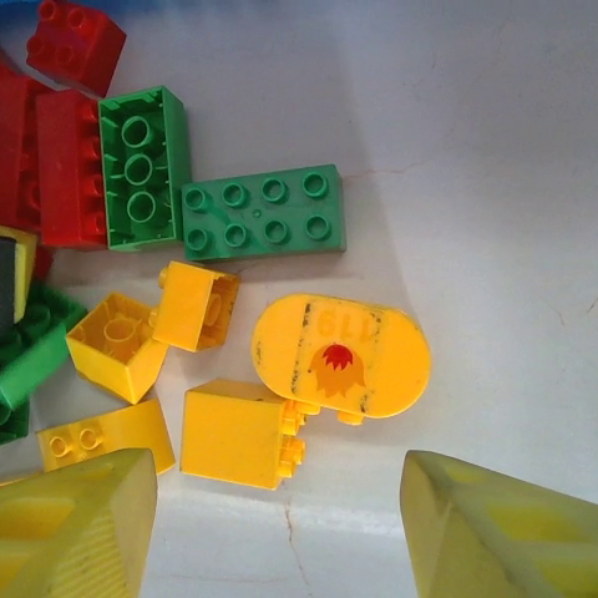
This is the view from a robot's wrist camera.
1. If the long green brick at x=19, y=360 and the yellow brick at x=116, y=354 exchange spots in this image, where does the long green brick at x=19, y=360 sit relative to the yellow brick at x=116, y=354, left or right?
right
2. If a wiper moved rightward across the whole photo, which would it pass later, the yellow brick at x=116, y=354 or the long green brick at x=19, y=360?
the yellow brick
